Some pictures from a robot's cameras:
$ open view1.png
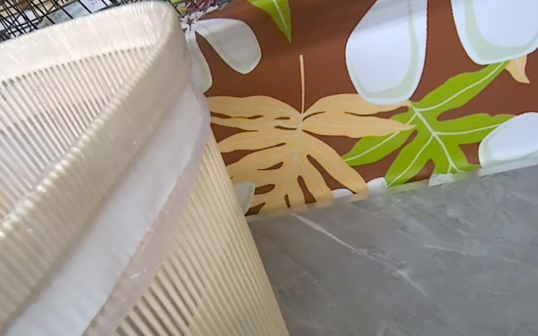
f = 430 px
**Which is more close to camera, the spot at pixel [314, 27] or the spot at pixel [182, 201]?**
The spot at pixel [182, 201].

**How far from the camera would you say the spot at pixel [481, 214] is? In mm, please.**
452 millimeters.

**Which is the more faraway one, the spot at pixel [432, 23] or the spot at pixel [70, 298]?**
The spot at pixel [432, 23].

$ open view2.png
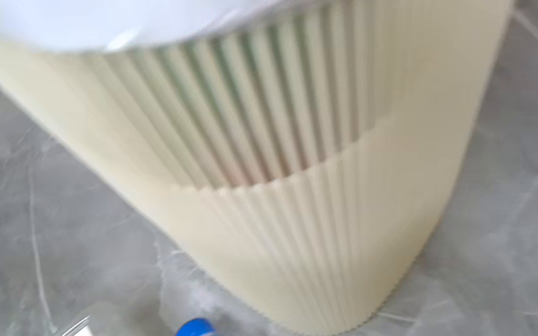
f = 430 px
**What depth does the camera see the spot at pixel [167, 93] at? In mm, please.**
107 millimeters.

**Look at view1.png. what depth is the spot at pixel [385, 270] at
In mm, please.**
437 millimeters.

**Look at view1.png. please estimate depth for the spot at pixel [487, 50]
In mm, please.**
452 millimeters.

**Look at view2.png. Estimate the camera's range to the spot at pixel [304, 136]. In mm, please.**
126 millimeters.

